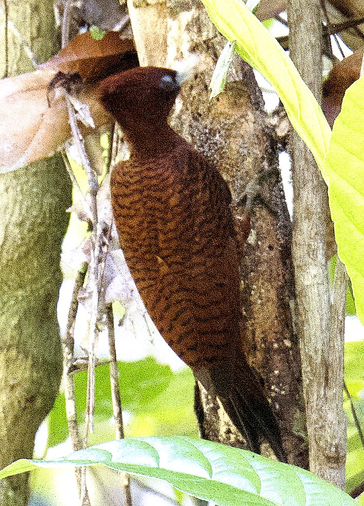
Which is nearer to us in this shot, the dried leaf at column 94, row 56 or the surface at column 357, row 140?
the surface at column 357, row 140
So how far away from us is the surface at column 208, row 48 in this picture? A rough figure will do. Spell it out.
forty-one centimetres
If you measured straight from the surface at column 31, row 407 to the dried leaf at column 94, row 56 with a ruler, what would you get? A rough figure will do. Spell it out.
twenty-three centimetres
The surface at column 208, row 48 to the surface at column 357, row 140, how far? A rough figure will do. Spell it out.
nineteen centimetres
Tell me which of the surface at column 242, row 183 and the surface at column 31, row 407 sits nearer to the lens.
the surface at column 242, row 183
